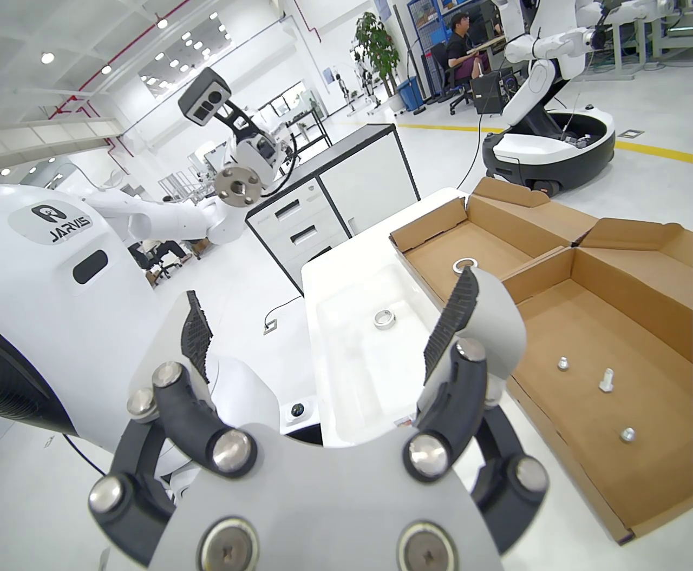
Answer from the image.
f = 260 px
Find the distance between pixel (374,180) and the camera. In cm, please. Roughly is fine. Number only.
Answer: 111
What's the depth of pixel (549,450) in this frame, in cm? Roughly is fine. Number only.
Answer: 29
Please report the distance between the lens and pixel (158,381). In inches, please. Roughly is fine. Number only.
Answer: 3
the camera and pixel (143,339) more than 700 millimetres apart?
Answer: no
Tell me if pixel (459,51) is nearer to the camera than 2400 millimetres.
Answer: no
